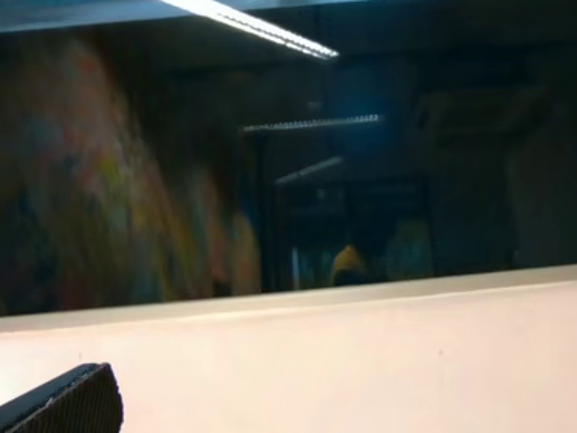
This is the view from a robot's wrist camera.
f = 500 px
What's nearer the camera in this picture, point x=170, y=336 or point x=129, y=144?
Point x=170, y=336
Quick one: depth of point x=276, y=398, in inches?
24.7 inches
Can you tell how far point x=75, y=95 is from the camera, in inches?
30.9 inches
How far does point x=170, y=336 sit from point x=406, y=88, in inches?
18.5 inches
